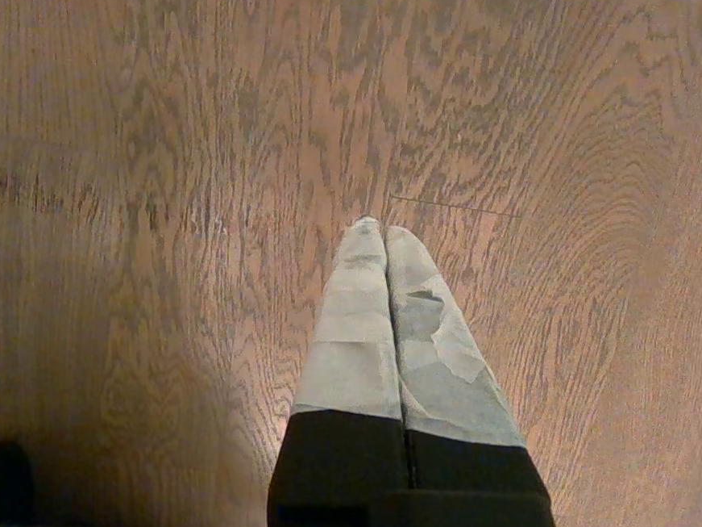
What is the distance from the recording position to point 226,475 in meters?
0.57

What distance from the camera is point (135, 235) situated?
508 mm

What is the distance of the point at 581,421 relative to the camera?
0.59 m

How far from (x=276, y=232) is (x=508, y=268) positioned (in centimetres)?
24.1

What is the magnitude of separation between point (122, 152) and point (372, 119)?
244 millimetres

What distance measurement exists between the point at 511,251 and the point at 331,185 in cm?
19.7

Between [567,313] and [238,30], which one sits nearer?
[238,30]

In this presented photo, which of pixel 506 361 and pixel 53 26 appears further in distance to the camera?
pixel 506 361

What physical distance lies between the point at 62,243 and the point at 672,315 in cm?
64.2

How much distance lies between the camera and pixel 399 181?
1.684ft

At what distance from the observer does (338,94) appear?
492 millimetres

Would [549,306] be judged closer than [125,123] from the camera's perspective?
No

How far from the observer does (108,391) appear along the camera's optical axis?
1.777 feet

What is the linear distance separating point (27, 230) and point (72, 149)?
9.4cm

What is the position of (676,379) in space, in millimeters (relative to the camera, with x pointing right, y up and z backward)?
(362, -129, -584)

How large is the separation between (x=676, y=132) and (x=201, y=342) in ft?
1.72

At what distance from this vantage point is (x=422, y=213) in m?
0.52

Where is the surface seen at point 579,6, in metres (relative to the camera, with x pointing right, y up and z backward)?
(0.212, 0.238, -0.488)

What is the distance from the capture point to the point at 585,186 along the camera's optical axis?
528mm

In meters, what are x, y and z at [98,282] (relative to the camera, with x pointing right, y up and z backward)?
(-0.258, -0.020, -0.516)

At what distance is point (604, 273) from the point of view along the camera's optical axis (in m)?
0.55
